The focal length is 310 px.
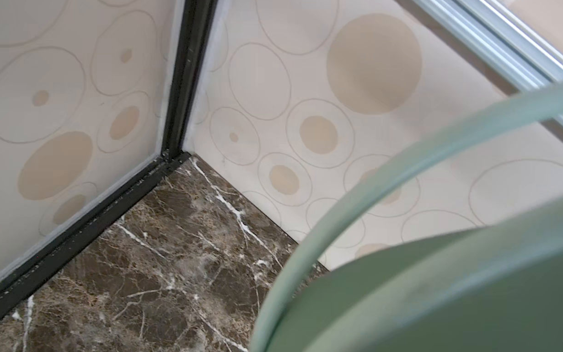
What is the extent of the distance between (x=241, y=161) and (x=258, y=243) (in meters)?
0.145

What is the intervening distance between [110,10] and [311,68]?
0.231m

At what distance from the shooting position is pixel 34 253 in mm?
425

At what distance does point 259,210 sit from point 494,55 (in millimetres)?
409

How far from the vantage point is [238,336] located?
454mm

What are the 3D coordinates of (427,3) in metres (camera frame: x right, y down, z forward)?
(0.125, -0.138, 0.297)

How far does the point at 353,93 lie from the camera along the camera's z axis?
1.310 feet

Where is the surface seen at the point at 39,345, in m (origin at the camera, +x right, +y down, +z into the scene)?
(-0.303, 0.198, 0.340)

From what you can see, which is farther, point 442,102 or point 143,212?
point 143,212

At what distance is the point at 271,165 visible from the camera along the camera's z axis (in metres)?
0.531

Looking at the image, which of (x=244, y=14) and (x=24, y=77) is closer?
(x=24, y=77)

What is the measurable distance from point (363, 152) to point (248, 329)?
1.004ft

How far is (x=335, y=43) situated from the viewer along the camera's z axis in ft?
1.241

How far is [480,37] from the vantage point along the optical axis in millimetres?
290

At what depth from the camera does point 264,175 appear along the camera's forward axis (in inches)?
21.73

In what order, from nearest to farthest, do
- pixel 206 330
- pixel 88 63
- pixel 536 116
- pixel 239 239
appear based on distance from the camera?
pixel 536 116 → pixel 88 63 → pixel 206 330 → pixel 239 239

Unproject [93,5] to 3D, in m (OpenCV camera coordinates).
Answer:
(-0.178, -0.149, 0.292)

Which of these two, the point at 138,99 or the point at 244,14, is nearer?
the point at 244,14

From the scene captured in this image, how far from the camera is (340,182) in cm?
48.2

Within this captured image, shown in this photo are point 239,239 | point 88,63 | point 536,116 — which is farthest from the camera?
point 239,239

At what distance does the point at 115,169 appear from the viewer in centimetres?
50.9

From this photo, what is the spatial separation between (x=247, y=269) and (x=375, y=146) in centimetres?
27.8

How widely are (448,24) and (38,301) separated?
54.3cm
